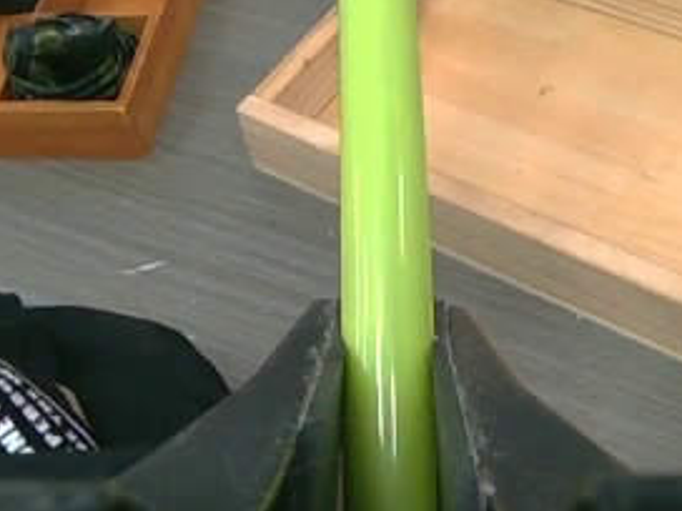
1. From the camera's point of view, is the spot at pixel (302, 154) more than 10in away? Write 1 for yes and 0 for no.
1
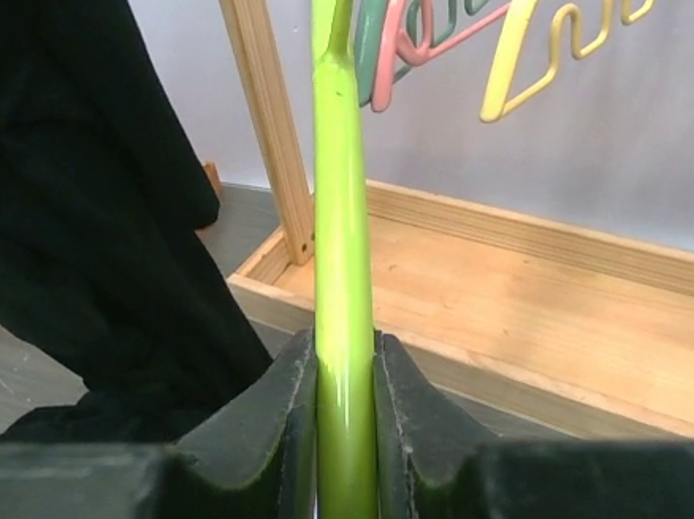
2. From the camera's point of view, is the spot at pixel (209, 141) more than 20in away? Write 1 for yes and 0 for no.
1
